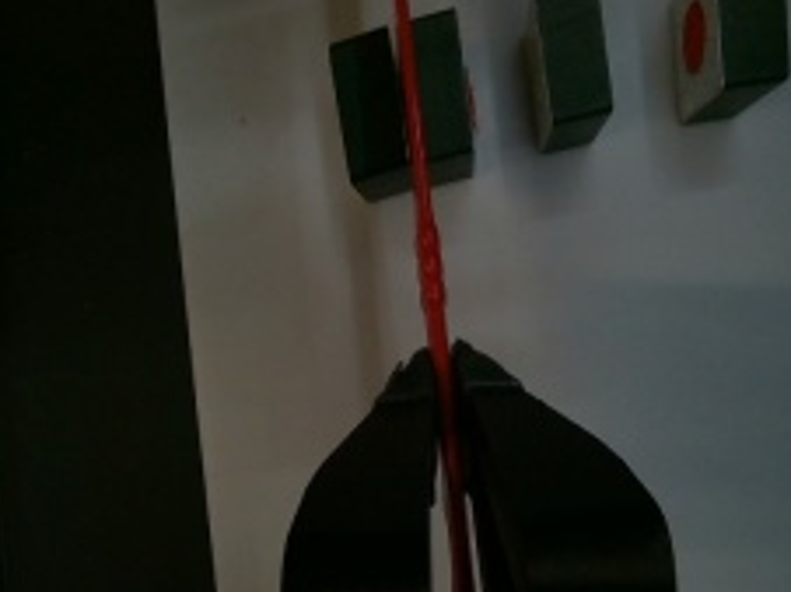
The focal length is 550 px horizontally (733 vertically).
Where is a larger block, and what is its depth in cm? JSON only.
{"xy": [729, 19], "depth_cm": 17.0}
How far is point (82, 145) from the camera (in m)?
0.23
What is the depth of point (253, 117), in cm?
22.1
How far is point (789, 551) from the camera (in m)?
0.20
